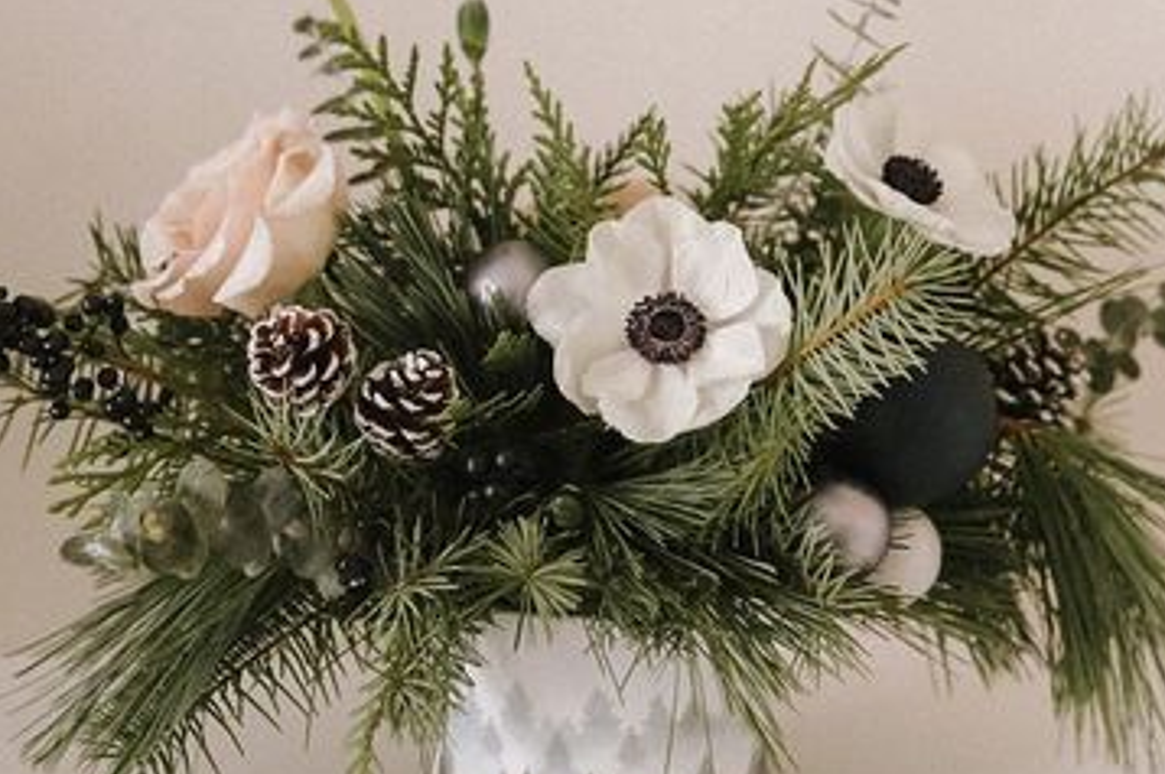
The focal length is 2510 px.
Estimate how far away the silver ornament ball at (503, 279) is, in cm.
87.1
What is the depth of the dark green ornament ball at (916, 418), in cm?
86.4
